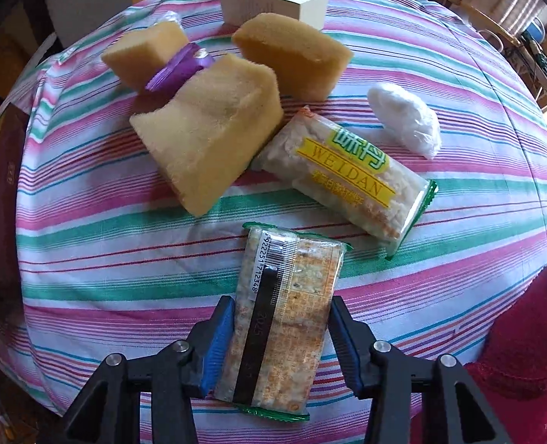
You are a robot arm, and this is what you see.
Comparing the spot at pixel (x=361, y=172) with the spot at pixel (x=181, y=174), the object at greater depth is the spot at pixel (x=361, y=172).
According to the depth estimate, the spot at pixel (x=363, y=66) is 17.2 cm from the camera.
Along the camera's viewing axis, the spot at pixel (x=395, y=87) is 12.2 cm out.
